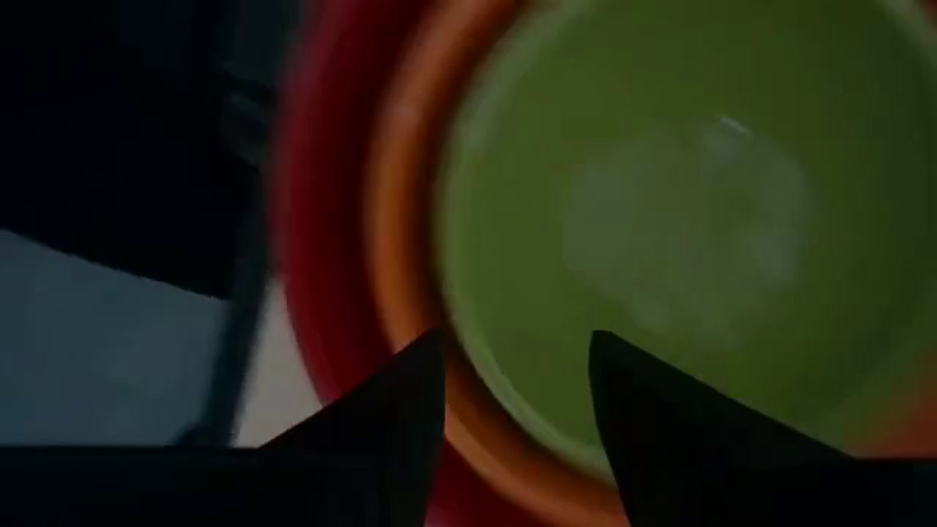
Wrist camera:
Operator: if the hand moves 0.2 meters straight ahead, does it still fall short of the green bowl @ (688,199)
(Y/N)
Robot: N
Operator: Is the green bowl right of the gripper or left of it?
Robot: right
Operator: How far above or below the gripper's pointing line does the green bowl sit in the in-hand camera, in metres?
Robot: up: 0.012
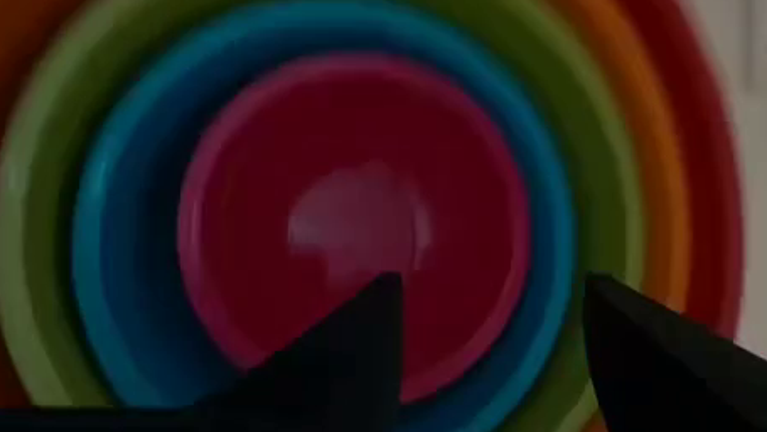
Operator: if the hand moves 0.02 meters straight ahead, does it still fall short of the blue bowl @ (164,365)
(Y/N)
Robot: Y
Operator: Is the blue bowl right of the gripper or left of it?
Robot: left
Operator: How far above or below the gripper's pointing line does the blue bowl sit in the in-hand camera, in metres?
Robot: down: 0.053
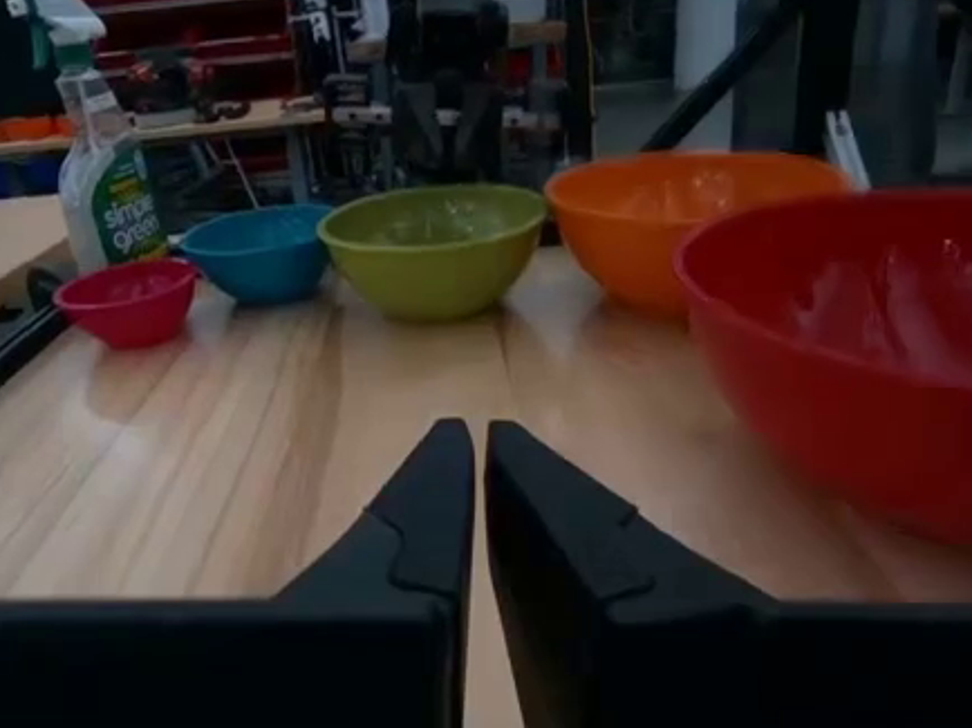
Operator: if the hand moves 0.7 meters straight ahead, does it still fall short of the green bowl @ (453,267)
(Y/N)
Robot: N
